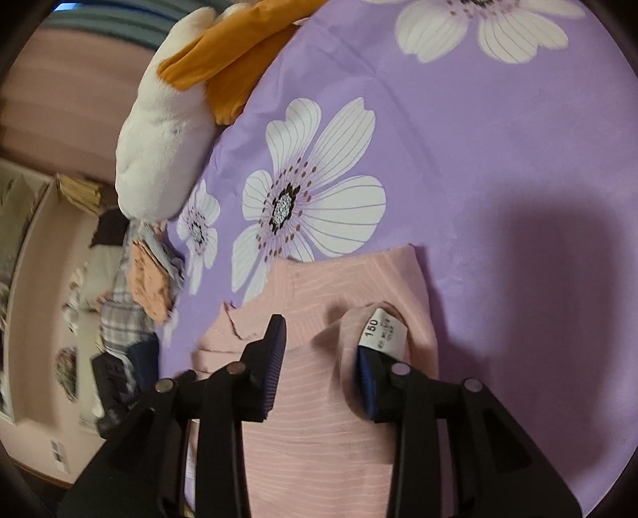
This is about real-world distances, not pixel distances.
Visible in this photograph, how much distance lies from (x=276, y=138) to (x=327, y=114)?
0.267ft

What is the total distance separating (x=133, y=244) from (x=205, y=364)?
45.9cm

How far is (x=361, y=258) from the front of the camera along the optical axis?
0.486 ft

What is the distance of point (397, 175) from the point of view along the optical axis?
0.480 ft

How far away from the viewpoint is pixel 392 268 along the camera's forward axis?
12.3 cm

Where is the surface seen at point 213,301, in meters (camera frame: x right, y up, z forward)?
(-0.163, -0.063, 0.343)

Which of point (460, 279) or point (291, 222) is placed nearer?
point (460, 279)

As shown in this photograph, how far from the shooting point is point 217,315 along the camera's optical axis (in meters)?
0.320

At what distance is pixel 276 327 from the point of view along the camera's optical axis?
0.109 metres

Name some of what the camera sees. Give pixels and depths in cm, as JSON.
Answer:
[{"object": "garment", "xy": [319, 418], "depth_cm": 12.5}, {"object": "white size tag", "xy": [380, 330], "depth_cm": 10.1}, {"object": "bed", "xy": [465, 159], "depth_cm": 11.1}]

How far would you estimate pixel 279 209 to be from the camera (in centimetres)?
25.0

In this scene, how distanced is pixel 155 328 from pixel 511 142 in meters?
1.124

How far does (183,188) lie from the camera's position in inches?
16.16

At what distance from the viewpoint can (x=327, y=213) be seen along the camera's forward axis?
0.189m

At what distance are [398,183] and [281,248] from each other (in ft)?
0.413

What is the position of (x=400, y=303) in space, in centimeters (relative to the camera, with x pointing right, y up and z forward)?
(4.0, -2.1, 11.4)

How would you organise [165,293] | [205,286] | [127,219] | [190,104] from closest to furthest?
[190,104] → [205,286] → [165,293] → [127,219]

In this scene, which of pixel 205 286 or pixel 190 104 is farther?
pixel 205 286
